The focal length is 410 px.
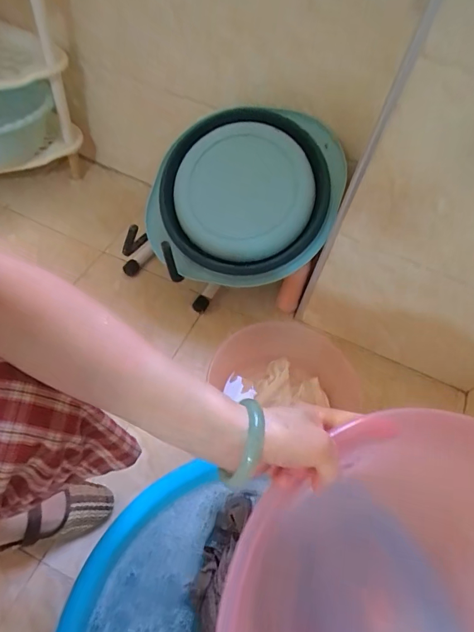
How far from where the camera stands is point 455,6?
456 mm

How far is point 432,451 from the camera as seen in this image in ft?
1.286

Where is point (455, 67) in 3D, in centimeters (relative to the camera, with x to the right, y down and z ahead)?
(27.8, -31.6, 51.9)

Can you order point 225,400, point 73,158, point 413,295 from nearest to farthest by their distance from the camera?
point 225,400, point 413,295, point 73,158

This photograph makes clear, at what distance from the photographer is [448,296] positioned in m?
0.758

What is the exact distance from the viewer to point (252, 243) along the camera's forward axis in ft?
2.640

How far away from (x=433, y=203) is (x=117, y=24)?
743mm

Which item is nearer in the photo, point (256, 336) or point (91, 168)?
point (256, 336)

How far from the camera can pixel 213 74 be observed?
0.872 metres

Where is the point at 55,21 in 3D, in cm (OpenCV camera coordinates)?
(-41.0, -66.6, 92.4)

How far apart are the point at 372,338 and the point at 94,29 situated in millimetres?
905

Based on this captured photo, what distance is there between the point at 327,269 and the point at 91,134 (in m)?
0.744

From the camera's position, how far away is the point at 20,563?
64.8 centimetres

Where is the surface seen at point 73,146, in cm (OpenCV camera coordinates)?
(-41.8, -43.5, 104.7)

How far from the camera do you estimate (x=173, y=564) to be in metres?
0.545

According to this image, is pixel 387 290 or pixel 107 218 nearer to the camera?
pixel 387 290

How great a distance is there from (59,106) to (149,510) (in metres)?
0.937

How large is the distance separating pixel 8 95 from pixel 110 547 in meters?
0.965

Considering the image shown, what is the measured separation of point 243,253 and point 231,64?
1.291ft

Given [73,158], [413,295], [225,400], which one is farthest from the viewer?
[73,158]

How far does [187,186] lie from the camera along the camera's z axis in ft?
2.579

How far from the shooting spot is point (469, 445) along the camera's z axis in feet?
1.234
